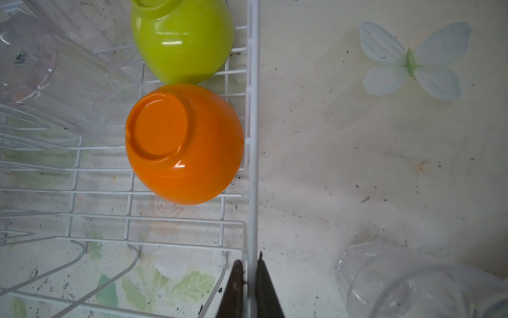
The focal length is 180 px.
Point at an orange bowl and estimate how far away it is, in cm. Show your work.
Pixel: (184, 133)
Edges: (130, 113), (236, 172)
Apparent size = √((236 − 130)² + (172 − 113)²) = 121 px
Actual size ≈ 9.8 cm
Distance = focal length × actual size ÷ apparent size = 180 × 9.8 ÷ 121 = 14.6 cm
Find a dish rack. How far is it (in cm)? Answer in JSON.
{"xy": [85, 240], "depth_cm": 23.2}
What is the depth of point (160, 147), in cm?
13.7
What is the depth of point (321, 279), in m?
0.18
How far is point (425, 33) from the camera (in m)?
0.19
